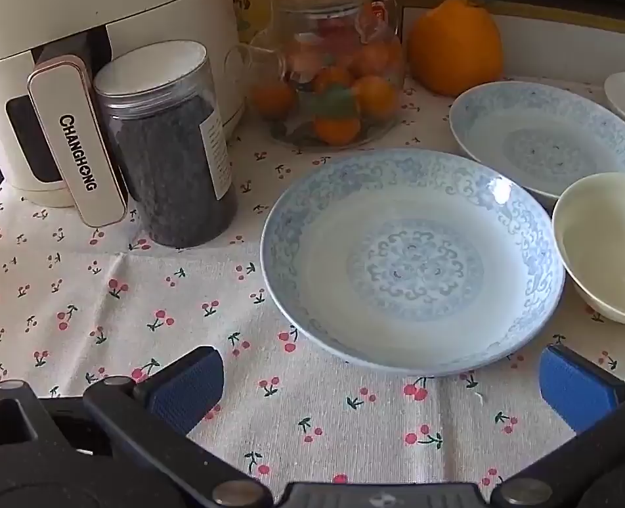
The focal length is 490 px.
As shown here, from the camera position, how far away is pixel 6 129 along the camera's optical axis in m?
0.302

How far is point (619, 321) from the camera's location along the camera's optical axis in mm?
229

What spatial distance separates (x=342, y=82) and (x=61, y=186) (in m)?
0.233

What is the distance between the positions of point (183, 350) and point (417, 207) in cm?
18.0

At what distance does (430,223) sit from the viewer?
1.047 feet

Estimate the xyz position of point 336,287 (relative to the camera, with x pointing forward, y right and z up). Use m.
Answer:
(0.287, 0.014, -0.020)

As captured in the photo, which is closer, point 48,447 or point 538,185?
point 48,447

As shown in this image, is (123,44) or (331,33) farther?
(331,33)

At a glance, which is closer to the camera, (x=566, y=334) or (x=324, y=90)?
(x=566, y=334)

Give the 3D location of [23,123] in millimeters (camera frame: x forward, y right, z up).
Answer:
(297, -211, 89)

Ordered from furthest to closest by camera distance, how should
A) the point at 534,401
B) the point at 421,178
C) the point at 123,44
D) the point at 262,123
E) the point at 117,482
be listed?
the point at 262,123 > the point at 421,178 > the point at 123,44 > the point at 534,401 > the point at 117,482

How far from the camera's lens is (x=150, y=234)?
1.093ft

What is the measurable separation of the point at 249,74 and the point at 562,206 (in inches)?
10.12

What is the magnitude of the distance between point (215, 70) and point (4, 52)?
0.512 ft

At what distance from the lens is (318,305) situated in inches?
10.89

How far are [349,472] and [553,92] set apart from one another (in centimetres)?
38.0

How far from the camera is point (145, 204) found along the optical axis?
30.4 centimetres

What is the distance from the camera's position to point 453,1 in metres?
0.399

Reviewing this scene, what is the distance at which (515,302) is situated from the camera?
0.264m

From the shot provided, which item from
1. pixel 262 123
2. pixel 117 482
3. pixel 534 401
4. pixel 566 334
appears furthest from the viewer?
pixel 262 123

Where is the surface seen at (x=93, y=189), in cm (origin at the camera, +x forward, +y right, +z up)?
(28.6, -14.0, 3.9)

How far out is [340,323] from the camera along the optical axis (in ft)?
0.880

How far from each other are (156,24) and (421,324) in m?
0.251
